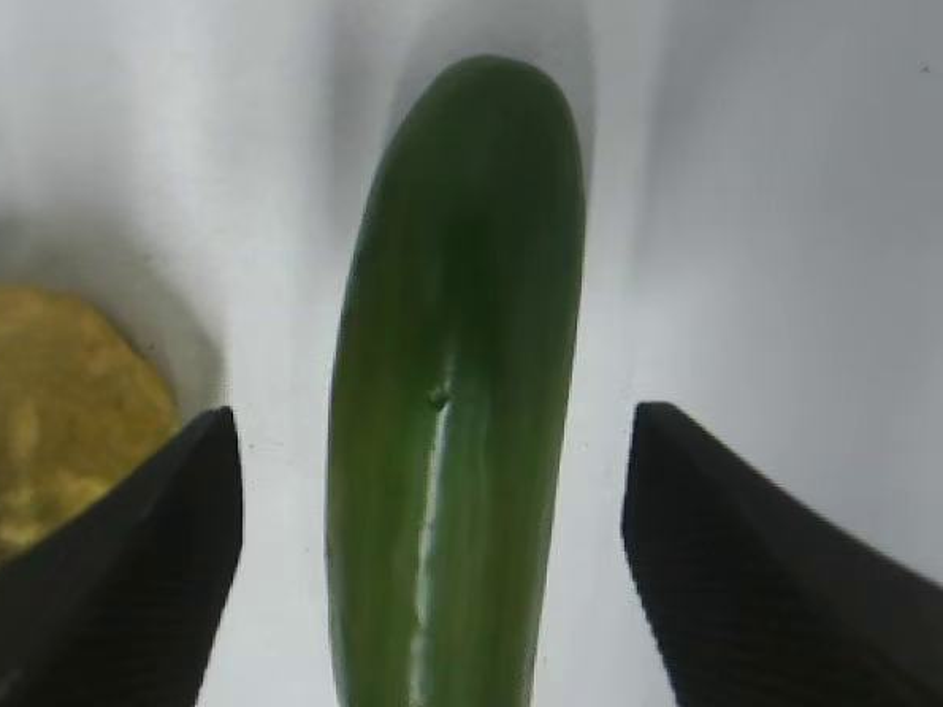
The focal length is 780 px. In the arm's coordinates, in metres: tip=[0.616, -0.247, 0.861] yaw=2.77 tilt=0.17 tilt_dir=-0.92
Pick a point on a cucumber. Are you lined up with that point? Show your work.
Cucumber: pixel (461, 359)
Spot straight below the gripper: (442, 416)
Offset right in the image ~ 0.003 m
Offset up in the image ~ 0.010 m
Image right, in the arm's axes = (cos(yaw), sin(yaw)) = (cos(2.77), sin(2.77)) = (-0.932, 0.363)
Image up, in the arm's axes = (-sin(yaw), cos(yaw)) = (-0.363, -0.932)
Move = offset right * image right + offset up * image up = 0.003 * (-0.932, 0.363) + 0.010 * (-0.363, -0.932) = (-0.006, -0.008) m
Target = tip + move = (0.616, -0.247) + (-0.006, -0.008) = (0.610, -0.255) m
Distance to move = sqrt((-0.006)**2 + (-0.008)**2) = 0.010 m
Lined up (within 0.02 m)? 0.010 < 0.02, so yes
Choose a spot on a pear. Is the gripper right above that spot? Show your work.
Pear: pixel (24, 408)
Spot straight below the gripper: (442, 416)
Offset right in the image ~ -0.076 m
Offset up in the image ~ -0.002 m
Image right, in the arm's axes = (cos(yaw), sin(yaw)) = (cos(2.77), sin(2.77)) = (-0.932, 0.363)
Image up, in the arm's axes = (-sin(yaw), cos(yaw)) = (-0.363, -0.932)
Move = offset right * image right + offset up * image up = -0.076 * (-0.932, 0.363) + (-0.002) * (-0.363, -0.932) = (0.072, -0.026) m
Target = tip + move = (0.616, -0.247) + (0.072, -0.026) = (0.688, -0.273) m
Distance to move = sqrt(0.072**2 + (-0.026)**2) = 0.077 m
Lined up (within 0.02 m)? 0.077 >= 0.02, so no
